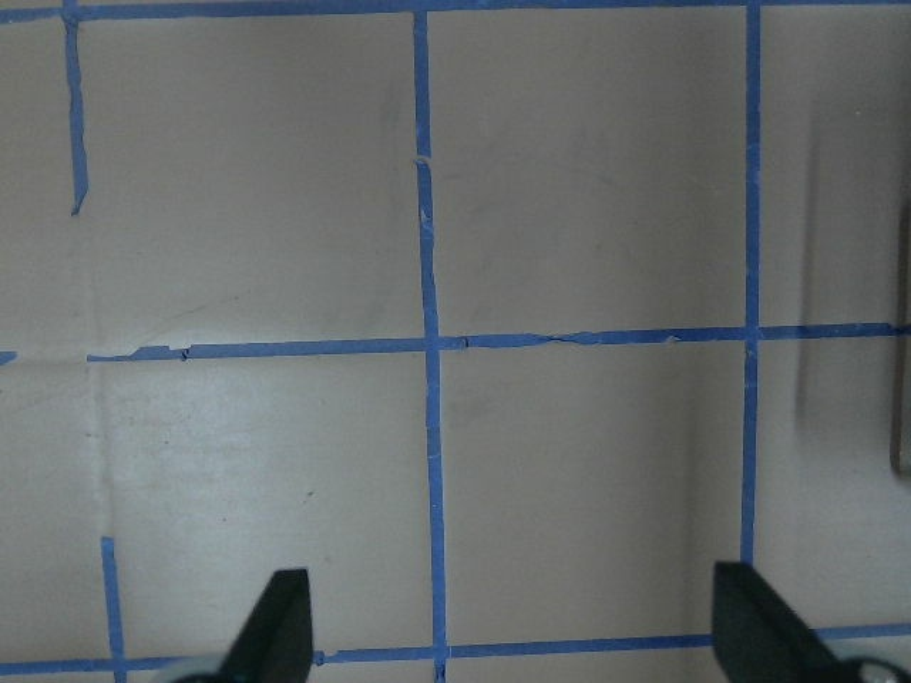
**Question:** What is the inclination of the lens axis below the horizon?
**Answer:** 84 deg

